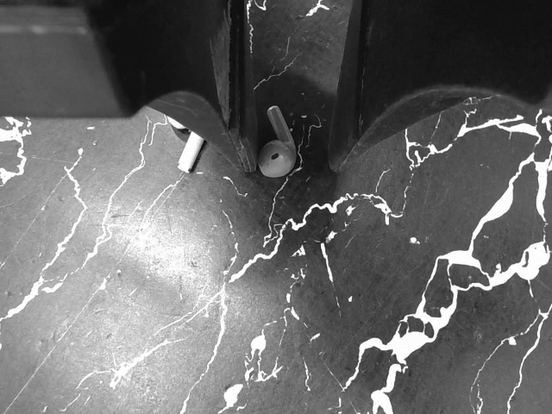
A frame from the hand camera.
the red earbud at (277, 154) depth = 0.15 metres
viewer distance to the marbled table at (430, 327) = 0.15 metres
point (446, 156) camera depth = 0.16 metres
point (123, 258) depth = 0.14 metres
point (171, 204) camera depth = 0.15 metres
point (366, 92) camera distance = 0.08 metres
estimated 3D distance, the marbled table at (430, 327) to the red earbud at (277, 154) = 0.10 metres
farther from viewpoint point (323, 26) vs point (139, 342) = Point (323, 26)
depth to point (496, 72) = 0.04 metres
